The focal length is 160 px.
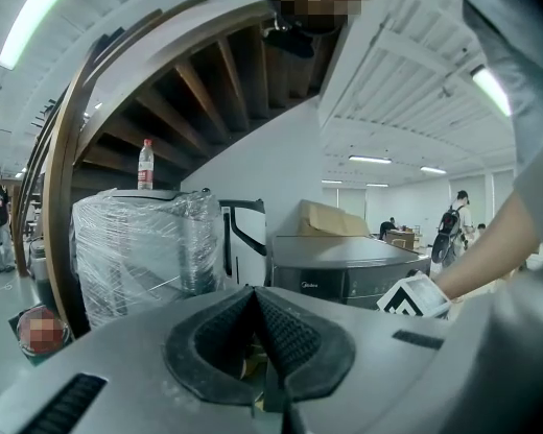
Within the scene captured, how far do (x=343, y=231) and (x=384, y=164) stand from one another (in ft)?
14.29

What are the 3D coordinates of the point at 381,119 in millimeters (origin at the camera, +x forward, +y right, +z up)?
(2233, 1958, 1654)

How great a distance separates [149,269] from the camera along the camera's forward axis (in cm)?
42.5

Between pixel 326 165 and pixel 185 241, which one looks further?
pixel 326 165

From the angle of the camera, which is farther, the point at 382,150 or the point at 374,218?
the point at 374,218

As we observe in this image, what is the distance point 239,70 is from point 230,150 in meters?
0.89

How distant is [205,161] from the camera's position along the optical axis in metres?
1.67

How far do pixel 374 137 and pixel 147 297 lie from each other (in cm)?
407.9

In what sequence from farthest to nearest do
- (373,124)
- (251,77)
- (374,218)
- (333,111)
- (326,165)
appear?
(374,218), (326,165), (373,124), (333,111), (251,77)

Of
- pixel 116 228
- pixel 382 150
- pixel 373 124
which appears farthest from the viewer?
pixel 382 150

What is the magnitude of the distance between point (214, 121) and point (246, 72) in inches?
19.15

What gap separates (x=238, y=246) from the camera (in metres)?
1.25

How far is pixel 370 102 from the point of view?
1.85 m

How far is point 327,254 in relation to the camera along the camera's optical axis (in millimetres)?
567

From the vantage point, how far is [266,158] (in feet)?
5.69

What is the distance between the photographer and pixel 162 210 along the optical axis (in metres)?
0.44

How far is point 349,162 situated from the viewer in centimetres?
418.1

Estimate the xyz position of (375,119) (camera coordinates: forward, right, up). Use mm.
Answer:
(2265, 1846, 1655)

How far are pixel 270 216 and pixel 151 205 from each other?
4.705 ft

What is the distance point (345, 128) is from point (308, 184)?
174.7 cm

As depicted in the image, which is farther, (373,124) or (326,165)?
(326,165)

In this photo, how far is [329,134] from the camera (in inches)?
115.88

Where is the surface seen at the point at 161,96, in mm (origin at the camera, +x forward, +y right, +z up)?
(703, -678, 774)
